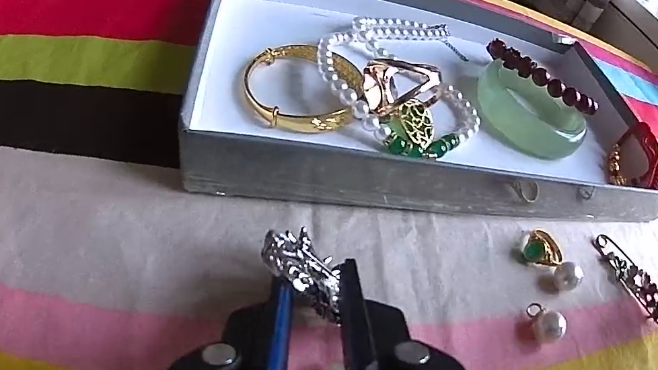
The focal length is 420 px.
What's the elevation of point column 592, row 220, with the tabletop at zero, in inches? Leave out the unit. 0.0
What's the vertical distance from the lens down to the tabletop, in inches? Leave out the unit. 5.1
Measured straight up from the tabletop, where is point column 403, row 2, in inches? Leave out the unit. 0.8
